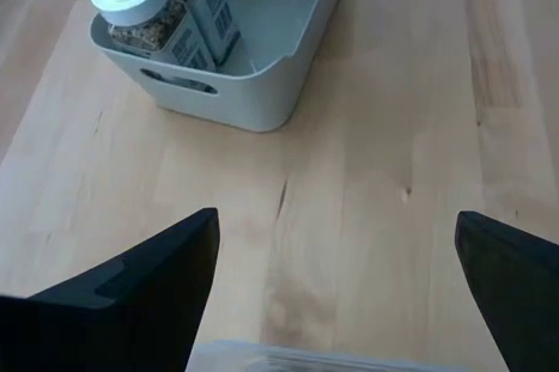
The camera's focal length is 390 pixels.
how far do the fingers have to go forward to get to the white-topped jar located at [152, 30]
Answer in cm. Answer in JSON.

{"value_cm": 15.6}

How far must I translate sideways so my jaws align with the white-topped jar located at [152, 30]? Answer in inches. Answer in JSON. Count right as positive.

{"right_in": -3.9}

